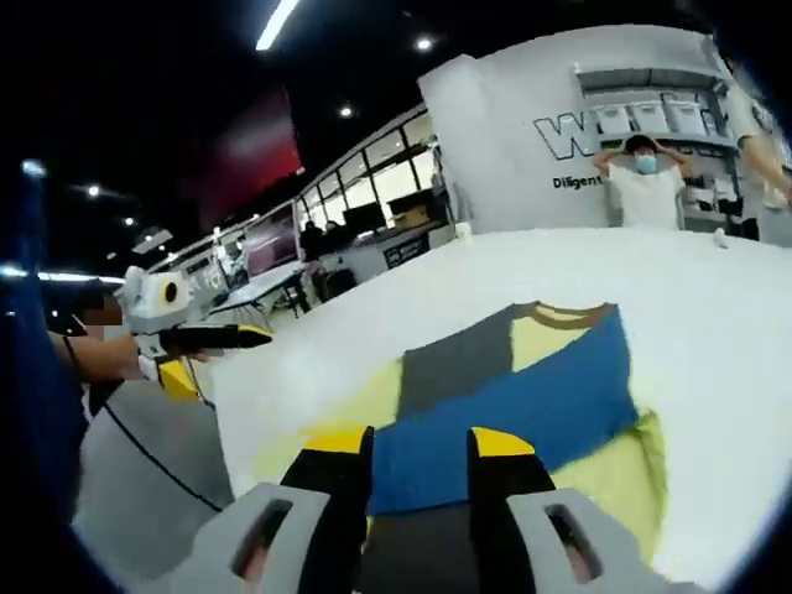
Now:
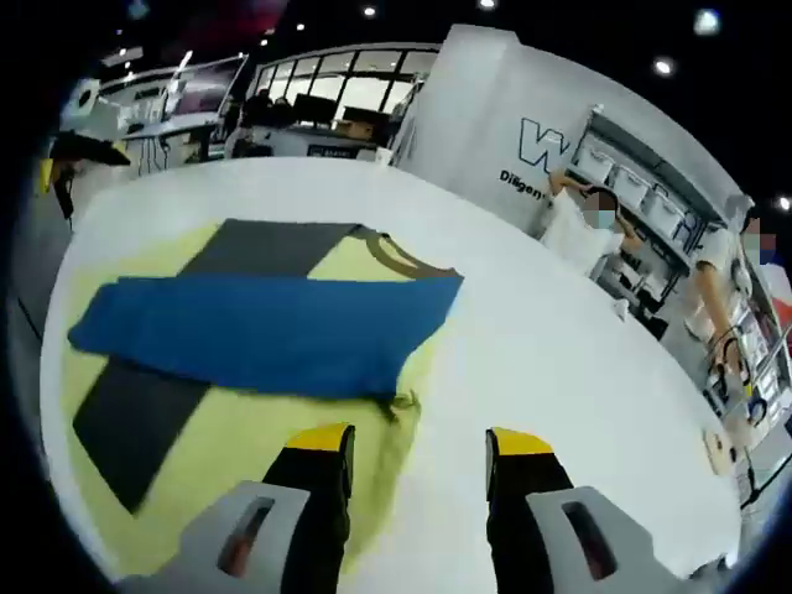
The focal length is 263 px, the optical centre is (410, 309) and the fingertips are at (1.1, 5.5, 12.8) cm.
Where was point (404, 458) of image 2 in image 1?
[663, 453]
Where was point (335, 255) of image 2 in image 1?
[518, 341]
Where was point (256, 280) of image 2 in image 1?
[477, 392]
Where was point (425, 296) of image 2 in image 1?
[605, 336]
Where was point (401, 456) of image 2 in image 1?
[661, 453]
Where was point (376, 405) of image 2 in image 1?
[626, 433]
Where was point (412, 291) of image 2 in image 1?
[594, 338]
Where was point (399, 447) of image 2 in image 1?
[657, 449]
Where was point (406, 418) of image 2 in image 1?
[653, 427]
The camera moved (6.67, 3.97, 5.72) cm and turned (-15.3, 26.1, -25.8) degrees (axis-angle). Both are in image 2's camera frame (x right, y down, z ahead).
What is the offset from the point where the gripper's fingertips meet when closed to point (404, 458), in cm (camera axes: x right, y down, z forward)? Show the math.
Same point in image 1: (663, 453)
Lens distortion: too large to triangulate
Depth ~ 13.9 cm
Right of the camera ~ -0.4 cm
Down from the camera ~ 8.9 cm
From the fingertips = (right, down, depth) - fingertips = (-0.4, 8.9, 13.9) - (1.1, 5.5, 12.8) = (-1.5, 3.4, 1.1) cm
Between the fingers? no
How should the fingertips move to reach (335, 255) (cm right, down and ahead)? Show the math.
Same point in image 1: (518, 341)
Lens distortion: too large to triangulate
Depth ~ 30.1 cm
Right of the camera ~ -9.0 cm
Down from the camera ~ -6.4 cm
From the fingertips = (right, down, depth) - fingertips = (-9.0, -6.4, 30.1) - (1.1, 5.5, 12.8) = (-10.1, -11.9, 17.3) cm
Between the fingers? no
